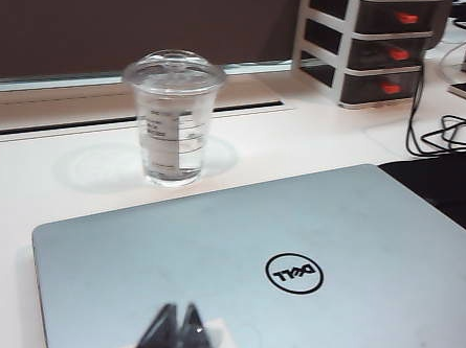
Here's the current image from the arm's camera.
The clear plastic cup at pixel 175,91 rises 11 centimeters from the table.
